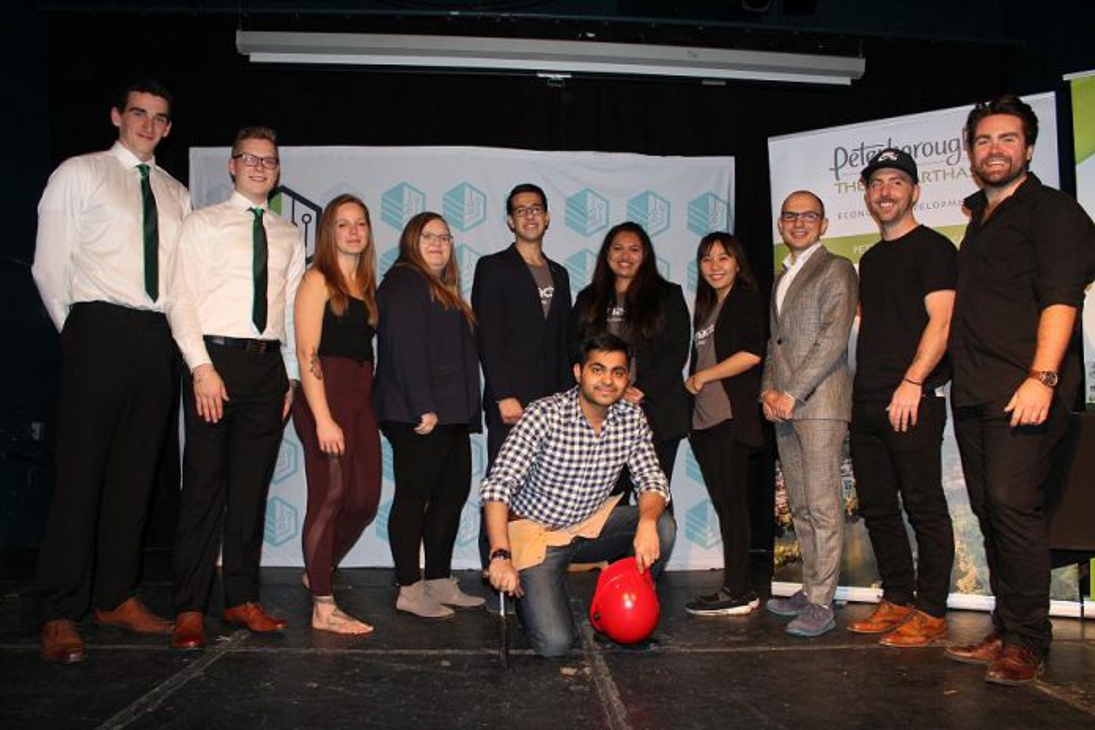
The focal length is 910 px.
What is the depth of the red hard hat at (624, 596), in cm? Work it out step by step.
Edges: (625, 557), (625, 645)
Physical size: about 29.4 cm
Size in pixels = 645 - 557 = 88 px
Distance from the camera = focal length * physical size / size in pixels = 910 * 29.4 / 88 = 304.0 cm
